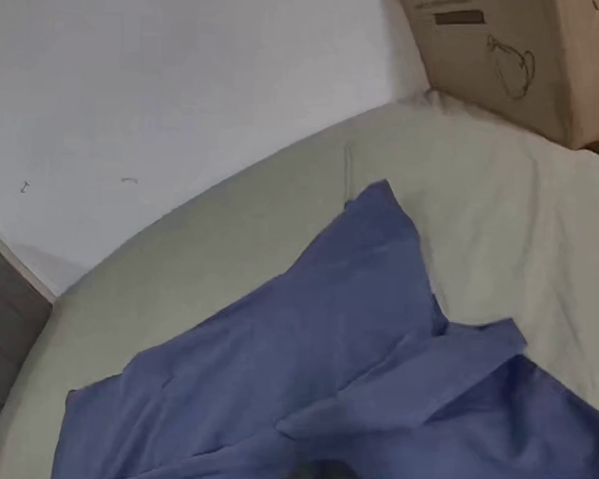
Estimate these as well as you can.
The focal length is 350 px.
The estimated depth of the spot at pixel (x=187, y=216) from the camera is 930 millimeters.
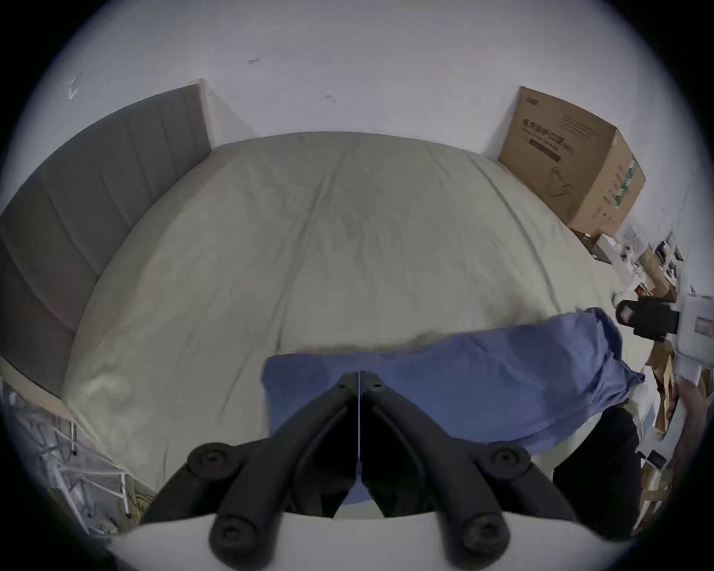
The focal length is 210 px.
The estimated depth of the spot at pixel (x=253, y=330) from the camera is 229 millimeters.
